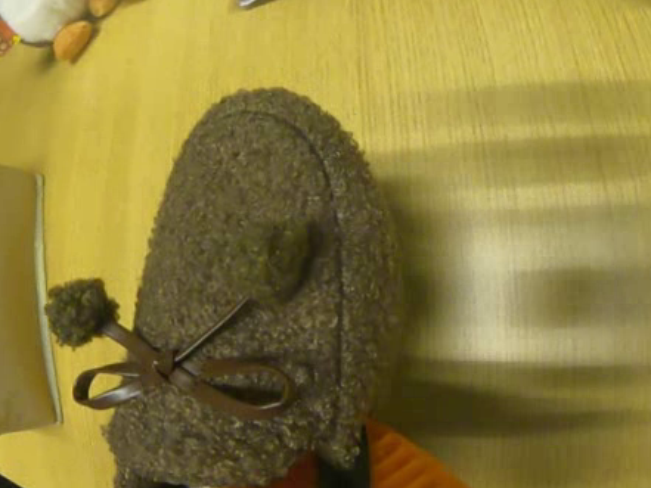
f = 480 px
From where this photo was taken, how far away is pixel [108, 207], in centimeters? Pixel [108, 207] sits 36.5 centimetres from the camera.
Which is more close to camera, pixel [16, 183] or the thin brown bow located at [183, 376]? Of pixel [16, 183] and the thin brown bow located at [183, 376], the one in front from the camera's view is the thin brown bow located at [183, 376].
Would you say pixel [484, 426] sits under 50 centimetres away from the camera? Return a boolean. true
